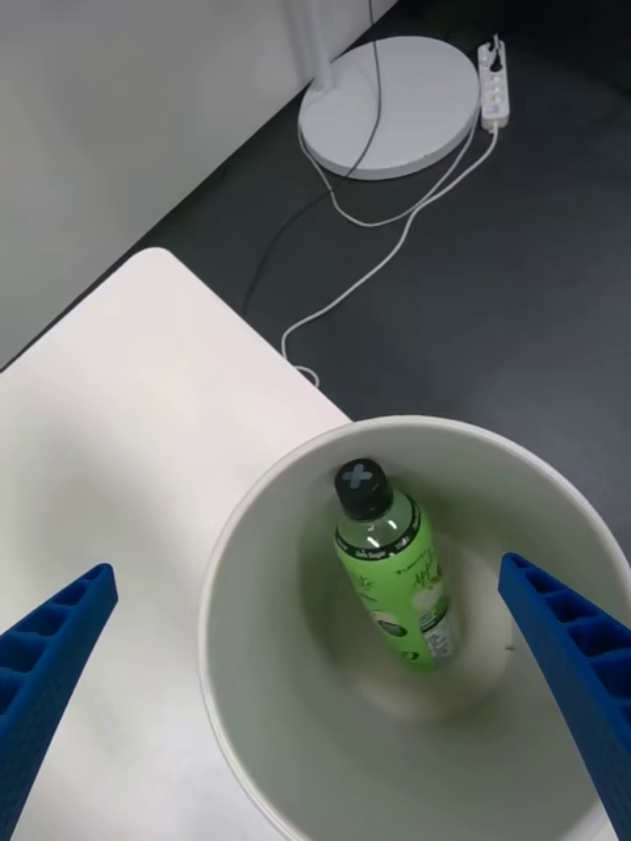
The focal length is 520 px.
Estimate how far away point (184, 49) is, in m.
1.40
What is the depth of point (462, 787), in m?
0.28
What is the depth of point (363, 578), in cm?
31.7
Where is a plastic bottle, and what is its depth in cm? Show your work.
Pixel: (389, 564)
Endpoints: (352, 585), (434, 544)
Size in pixels = √((434 − 352)² + (585 − 544)²) = 92 px
Actual size ≈ 5.9 cm
Distance from the camera = focal length × actual size ÷ size in pixels = 520 × 5.9 ÷ 92 = 33.3 cm
